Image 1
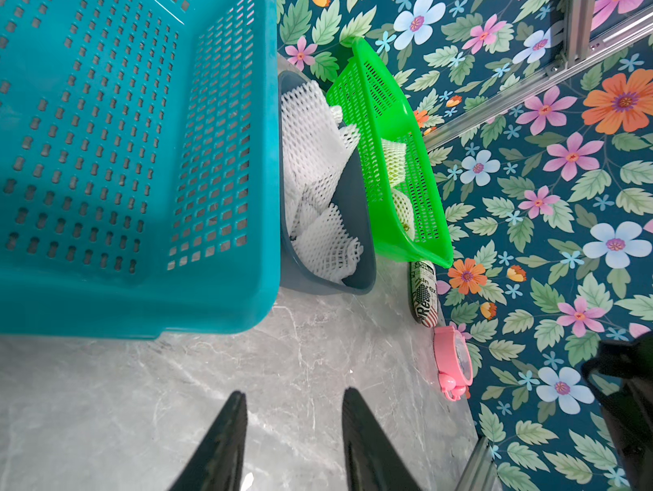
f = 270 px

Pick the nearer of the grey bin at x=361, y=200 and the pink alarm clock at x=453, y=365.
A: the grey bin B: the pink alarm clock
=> A
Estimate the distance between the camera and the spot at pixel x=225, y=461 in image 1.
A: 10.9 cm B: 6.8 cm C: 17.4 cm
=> B
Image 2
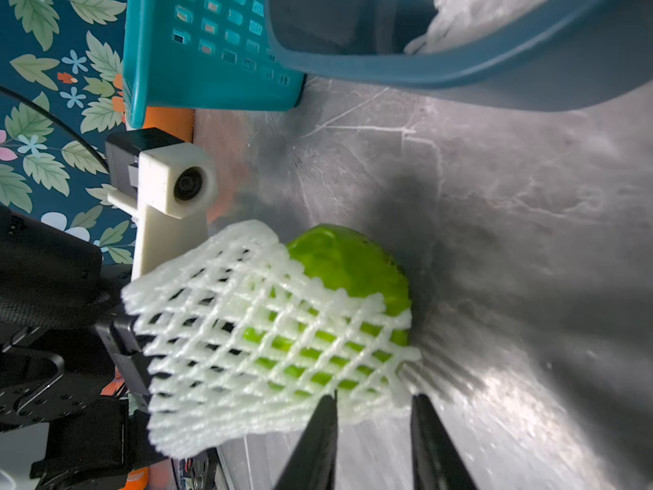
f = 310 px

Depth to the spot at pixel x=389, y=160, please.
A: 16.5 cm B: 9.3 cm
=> A
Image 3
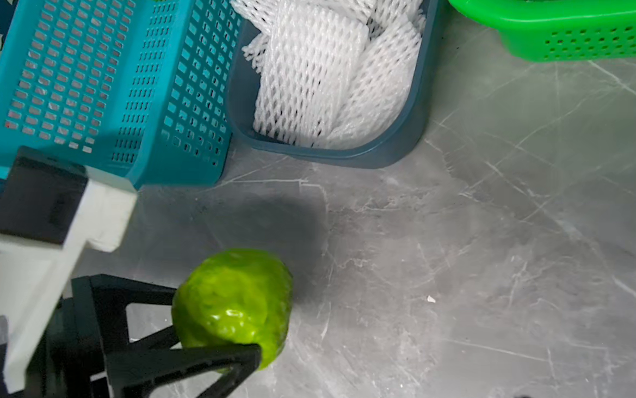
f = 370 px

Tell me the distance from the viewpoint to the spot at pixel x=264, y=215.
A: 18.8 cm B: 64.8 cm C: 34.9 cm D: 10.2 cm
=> C
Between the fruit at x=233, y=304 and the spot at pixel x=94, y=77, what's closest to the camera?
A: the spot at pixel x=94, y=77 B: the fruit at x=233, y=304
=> B
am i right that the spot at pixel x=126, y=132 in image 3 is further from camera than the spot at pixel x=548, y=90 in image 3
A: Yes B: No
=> A
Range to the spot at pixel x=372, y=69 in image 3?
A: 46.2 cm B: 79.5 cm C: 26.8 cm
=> C
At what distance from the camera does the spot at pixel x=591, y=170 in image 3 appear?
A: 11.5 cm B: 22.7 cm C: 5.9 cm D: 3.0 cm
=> B
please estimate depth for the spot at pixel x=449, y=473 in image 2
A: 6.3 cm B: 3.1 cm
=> A
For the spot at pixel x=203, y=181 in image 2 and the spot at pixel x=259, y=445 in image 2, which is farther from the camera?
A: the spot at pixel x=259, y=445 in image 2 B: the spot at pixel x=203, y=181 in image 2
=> A
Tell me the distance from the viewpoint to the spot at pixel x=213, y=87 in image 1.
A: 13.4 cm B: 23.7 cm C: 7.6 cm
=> B
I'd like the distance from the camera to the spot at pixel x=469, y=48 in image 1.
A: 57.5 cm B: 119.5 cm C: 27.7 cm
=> A
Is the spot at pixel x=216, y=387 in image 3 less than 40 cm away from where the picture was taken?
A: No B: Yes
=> B
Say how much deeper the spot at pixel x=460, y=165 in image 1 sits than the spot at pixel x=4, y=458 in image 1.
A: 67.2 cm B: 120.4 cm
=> A
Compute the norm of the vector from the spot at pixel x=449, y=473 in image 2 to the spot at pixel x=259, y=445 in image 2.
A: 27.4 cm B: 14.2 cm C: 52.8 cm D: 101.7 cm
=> A
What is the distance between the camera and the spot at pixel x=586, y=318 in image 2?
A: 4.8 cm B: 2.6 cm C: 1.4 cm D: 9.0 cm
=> D
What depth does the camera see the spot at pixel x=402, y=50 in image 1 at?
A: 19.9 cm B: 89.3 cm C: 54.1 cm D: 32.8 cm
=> C
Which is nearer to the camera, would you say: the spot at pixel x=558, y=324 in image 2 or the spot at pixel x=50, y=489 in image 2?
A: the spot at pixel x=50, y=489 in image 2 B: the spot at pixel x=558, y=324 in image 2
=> B
